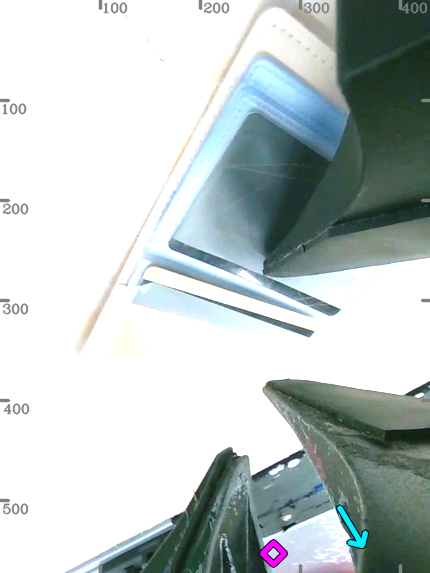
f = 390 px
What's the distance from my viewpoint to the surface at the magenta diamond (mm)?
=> 445 millimetres
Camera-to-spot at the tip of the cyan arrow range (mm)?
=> 39 millimetres
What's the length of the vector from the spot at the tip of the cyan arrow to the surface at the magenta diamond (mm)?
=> 507 millimetres
